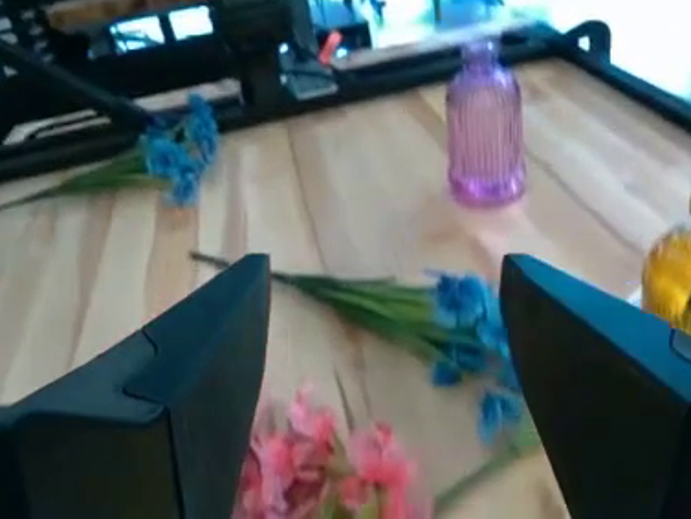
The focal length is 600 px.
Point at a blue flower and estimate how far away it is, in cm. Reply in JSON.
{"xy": [462, 292], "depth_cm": 34.5}
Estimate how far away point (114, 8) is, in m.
1.587
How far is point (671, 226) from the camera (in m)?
0.434
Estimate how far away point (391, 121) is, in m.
0.657
